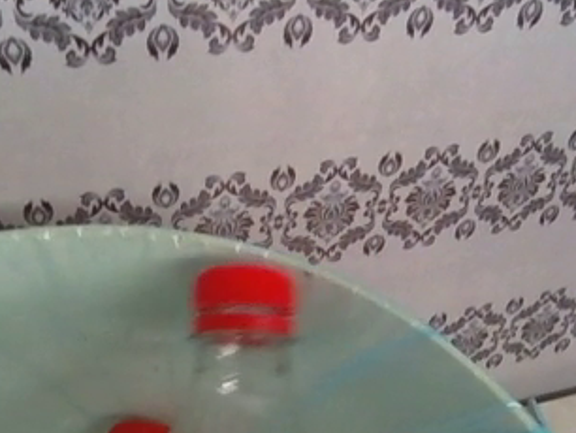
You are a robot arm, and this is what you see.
**Camera-to-spot at pixel [81, 68] range?**
roughly 301 mm

**Checking: how far is the spot at pixel [174, 279] from my camera right now?**
roughly 228 mm

**How far does the spot at pixel [72, 307] lie from the point of view of this shot?**
roughly 233 mm

**Quick one: the spot at pixel [561, 51] nearer the lens than the spot at pixel [78, 185]?**
no

**What's the camera's distance to the spot at pixel [221, 53]?**
roughly 319 mm

